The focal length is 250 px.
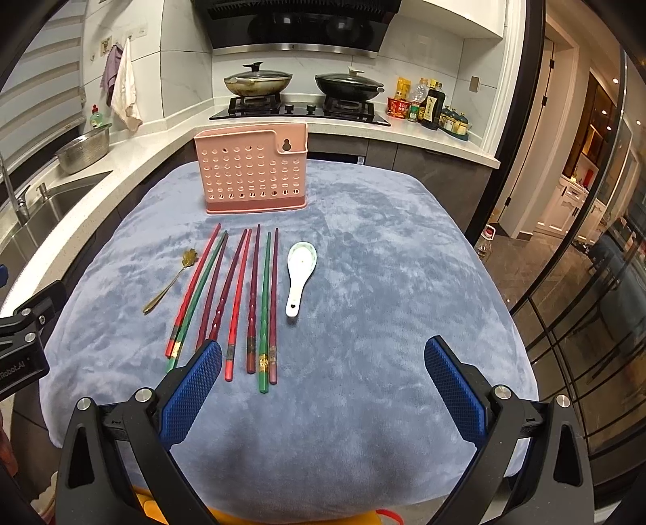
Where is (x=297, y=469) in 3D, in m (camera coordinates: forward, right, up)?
(0.161, -0.023, -0.167)

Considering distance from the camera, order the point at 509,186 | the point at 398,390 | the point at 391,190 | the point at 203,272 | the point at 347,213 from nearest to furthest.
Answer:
1. the point at 398,390
2. the point at 203,272
3. the point at 347,213
4. the point at 391,190
5. the point at 509,186

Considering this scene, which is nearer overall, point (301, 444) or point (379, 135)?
point (301, 444)

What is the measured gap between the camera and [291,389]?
0.216 meters

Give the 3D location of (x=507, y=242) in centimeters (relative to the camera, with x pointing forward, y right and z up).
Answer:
(188.2, 171.5, 26.8)

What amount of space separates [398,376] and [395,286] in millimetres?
123

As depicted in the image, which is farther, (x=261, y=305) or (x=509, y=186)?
(x=509, y=186)

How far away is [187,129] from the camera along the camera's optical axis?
716mm

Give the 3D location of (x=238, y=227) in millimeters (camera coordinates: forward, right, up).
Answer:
(387, -139, 71)

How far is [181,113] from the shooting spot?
0.800 meters

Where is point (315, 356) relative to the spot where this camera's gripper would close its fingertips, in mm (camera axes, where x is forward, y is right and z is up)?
(115, -11, -50)

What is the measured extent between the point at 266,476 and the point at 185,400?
0.151 meters

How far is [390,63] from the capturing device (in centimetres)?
101.1

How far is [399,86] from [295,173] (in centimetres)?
122.7

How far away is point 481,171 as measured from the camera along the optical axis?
0.929 metres

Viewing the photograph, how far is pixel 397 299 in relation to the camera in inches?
11.88

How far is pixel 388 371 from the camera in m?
0.235

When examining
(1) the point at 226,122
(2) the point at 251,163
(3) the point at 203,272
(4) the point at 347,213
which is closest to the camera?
(3) the point at 203,272

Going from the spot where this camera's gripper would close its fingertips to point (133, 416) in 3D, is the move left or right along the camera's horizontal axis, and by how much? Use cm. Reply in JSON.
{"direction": "left", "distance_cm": 6.0}

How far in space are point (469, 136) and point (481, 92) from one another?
0.912 ft

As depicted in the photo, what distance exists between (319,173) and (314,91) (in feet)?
3.223

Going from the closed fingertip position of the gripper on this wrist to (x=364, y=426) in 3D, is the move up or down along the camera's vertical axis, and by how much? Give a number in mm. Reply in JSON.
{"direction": "down", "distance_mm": 104}

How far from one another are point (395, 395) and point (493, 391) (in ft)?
0.569

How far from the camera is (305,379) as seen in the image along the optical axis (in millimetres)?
225

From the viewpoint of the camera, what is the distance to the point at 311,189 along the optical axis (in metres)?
0.491

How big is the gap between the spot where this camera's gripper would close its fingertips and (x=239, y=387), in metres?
0.139

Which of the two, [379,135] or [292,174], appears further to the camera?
[379,135]
